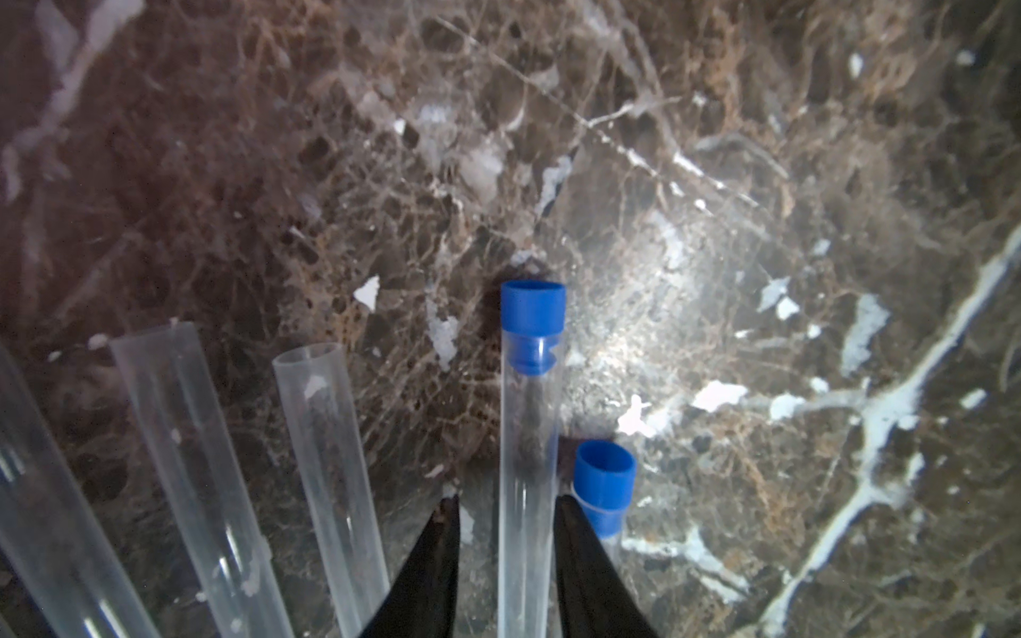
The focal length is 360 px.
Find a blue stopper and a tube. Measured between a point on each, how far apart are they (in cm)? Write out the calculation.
Blue stopper: pixel (604, 463), depth ~ 9.1 cm
Tube: pixel (161, 362), depth ~ 9.4 cm
Gap across the image ~ 11.8 cm
Depth gap = 9.4 - 9.1 = 0.3 cm
Total distance = sqrt(gap across the image**2 + depth gap**2) = sqrt(11.8**2 + 0.3**2) = 11.8 cm
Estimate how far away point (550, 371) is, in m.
0.09
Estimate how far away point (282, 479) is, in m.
0.10
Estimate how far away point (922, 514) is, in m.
0.11
